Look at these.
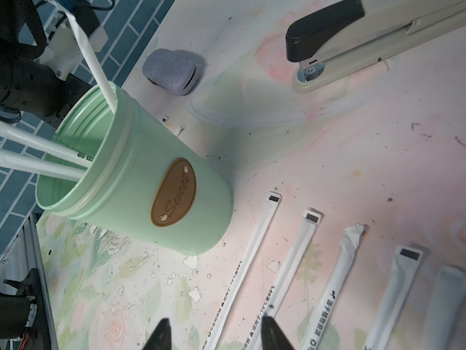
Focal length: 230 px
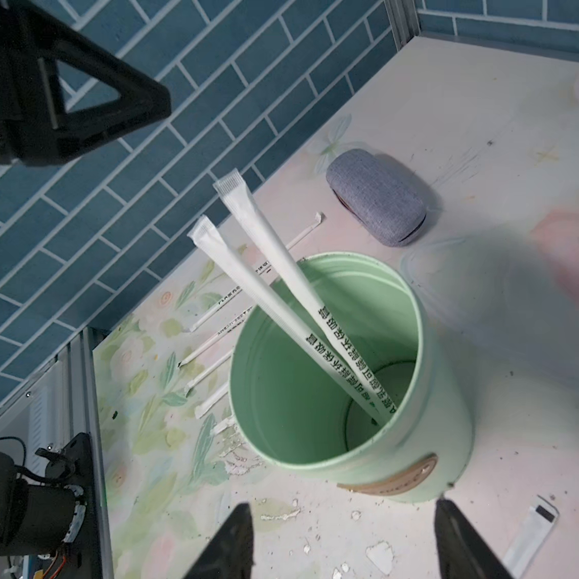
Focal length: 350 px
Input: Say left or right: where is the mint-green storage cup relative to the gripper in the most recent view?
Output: Right
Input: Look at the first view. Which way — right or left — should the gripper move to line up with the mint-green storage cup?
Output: Left
